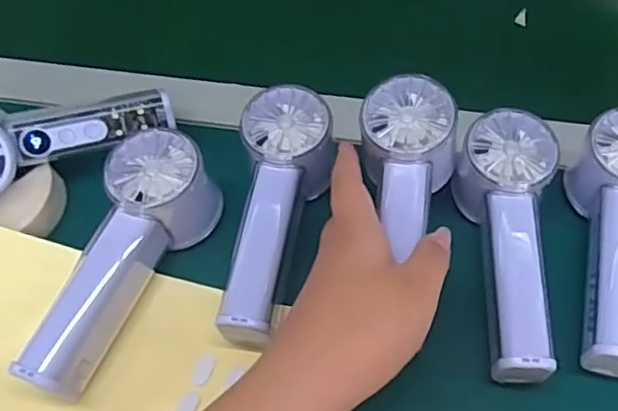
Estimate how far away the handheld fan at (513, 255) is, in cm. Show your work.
Opposite edges: (504, 108), (503, 384)
True size ≈ 15.7 cm
Size in the image = √((504 - 503)² + (384 - 108)²) = 276 px
Focal length ≈ 620 px
Distance from the camera = focal length · true size / size in the image = 620 · 15.7 / 276 = 35.3 cm
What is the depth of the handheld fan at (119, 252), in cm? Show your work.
Opposite edges: (185, 134), (64, 398)
True size ≈ 16.7 cm
Size in the image = √((185 - 64)² + (398 - 134)²) = 290 px
Distance from the camera = focal length · true size / size in the image = 620 · 16.7 / 290 = 35.7 cm
